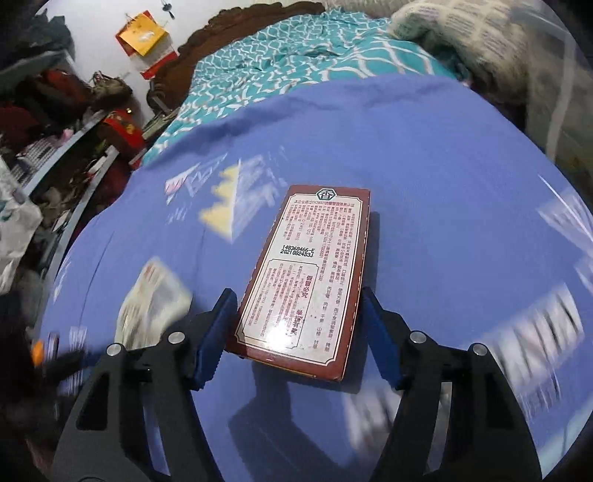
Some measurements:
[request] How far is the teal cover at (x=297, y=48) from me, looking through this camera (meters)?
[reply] 0.832
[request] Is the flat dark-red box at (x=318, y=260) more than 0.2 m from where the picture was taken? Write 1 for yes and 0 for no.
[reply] 0
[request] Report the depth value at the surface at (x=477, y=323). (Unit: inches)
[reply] 3.6
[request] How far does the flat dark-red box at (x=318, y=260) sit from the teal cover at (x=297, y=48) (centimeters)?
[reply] 117.6
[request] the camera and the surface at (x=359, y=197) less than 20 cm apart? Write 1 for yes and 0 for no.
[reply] 1
